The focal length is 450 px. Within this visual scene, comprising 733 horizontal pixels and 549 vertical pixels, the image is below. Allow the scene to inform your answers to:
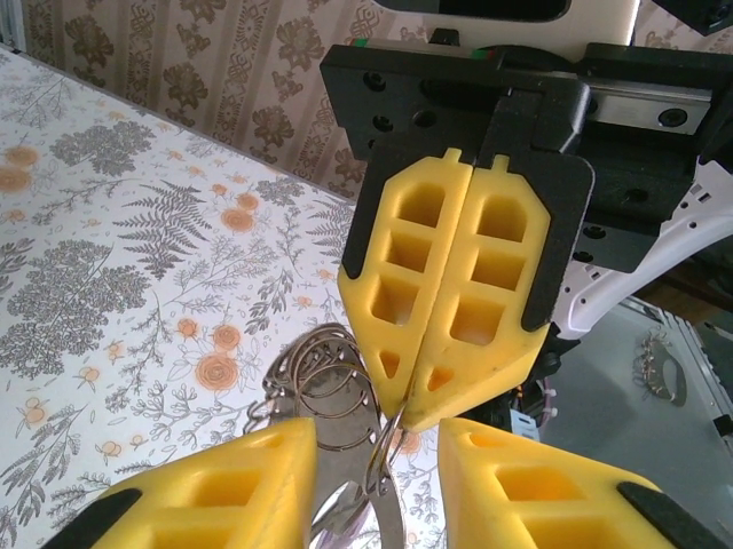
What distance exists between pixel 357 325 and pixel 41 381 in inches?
14.77

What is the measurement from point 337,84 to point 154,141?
0.566 metres

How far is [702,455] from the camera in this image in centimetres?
66.4

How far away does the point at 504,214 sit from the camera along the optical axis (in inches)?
4.10

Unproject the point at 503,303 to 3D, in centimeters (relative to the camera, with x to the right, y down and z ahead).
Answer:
(2.9, 0.6, 9.7)

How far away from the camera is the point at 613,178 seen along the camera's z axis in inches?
4.82

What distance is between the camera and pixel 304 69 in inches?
25.06

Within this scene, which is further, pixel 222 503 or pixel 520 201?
pixel 520 201

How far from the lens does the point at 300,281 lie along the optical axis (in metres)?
0.548

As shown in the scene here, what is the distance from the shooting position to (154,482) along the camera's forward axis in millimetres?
66

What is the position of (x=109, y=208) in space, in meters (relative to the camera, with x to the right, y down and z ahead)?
(-0.293, -0.075, 0.497)

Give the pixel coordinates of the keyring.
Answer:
(326, 368)

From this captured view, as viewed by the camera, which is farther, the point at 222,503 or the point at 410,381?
the point at 410,381

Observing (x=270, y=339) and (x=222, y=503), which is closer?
(x=222, y=503)

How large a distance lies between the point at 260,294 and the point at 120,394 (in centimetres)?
17.7

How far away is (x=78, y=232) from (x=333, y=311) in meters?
0.287

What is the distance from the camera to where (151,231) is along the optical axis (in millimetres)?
502

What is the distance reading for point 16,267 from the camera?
411 mm
